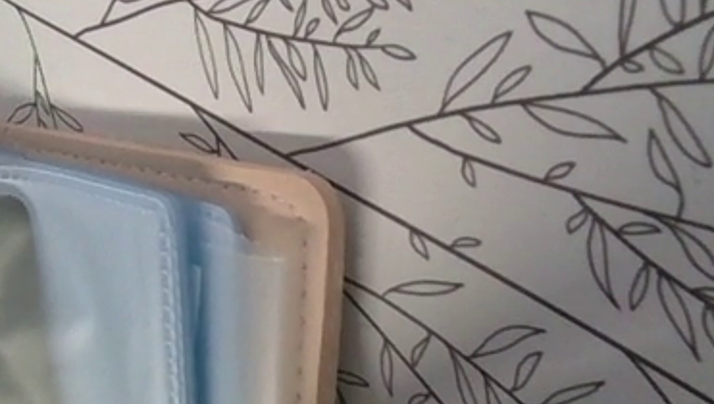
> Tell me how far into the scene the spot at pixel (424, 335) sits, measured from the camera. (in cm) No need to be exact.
8cm
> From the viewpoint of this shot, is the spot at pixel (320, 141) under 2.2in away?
No
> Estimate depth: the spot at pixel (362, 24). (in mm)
84mm
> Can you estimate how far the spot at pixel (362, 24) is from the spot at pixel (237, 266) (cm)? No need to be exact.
3cm
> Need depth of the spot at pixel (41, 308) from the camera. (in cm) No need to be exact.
11cm
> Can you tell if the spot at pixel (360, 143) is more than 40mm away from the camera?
Yes
